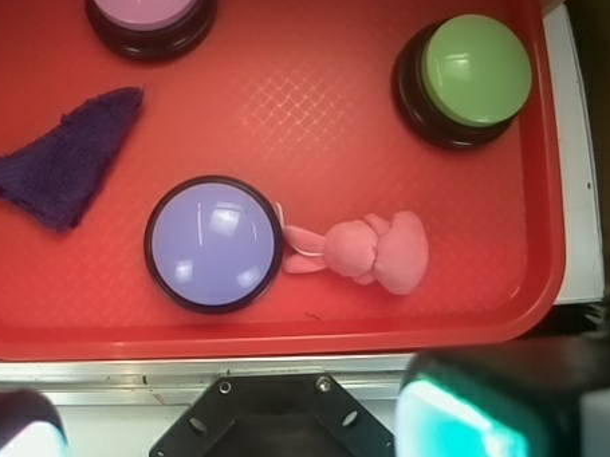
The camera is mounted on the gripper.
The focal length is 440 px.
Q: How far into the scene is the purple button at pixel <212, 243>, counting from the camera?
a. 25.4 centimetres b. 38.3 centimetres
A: a
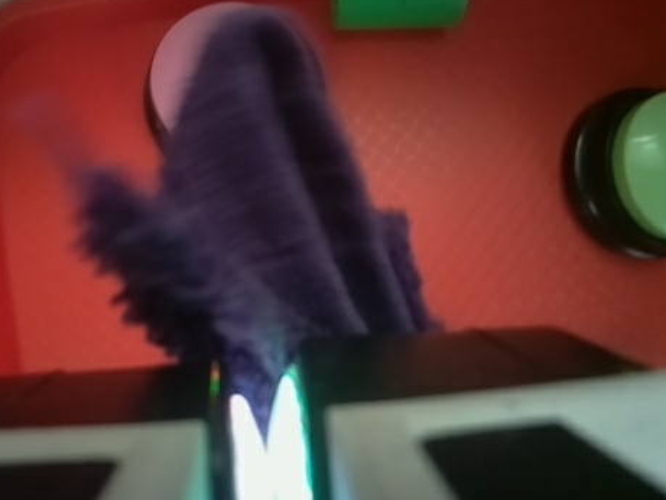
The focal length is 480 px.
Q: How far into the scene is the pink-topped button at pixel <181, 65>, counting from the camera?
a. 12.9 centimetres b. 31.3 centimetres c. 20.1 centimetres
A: c
